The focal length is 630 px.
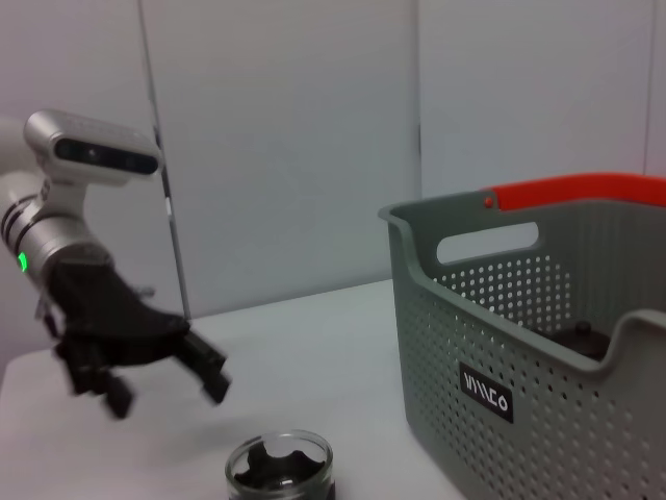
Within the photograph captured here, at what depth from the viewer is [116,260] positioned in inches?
33.53

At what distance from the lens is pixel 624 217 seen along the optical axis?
589 millimetres

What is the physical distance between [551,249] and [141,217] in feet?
1.733

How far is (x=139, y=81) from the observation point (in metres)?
0.804

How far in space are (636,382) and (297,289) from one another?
2.272 ft

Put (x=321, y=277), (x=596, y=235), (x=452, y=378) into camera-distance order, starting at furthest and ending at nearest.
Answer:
(x=321, y=277), (x=596, y=235), (x=452, y=378)

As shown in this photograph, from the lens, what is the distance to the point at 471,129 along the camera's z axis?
0.840 metres

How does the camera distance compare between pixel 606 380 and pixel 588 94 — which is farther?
pixel 588 94

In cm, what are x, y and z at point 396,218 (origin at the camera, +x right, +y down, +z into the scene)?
(4.5, -2.7, 49.5)

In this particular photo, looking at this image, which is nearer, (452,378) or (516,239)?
(452,378)

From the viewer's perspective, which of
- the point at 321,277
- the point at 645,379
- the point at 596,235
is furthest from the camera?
the point at 321,277

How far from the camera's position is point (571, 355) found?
321 mm

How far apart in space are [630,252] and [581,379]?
31.4 centimetres

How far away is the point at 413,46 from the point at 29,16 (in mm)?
500

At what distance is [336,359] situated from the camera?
2.320ft

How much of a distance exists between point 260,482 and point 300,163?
529 mm

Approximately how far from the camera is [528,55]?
728 mm

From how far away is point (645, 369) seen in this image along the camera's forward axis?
0.916ft

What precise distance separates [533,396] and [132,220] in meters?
0.633

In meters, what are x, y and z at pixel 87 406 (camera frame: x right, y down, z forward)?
(-0.260, 0.160, 0.658)

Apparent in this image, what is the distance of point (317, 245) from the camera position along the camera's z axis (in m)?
0.945

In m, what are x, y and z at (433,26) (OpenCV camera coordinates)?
(0.129, -0.309, 0.869)

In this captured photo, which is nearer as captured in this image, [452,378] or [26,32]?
[452,378]
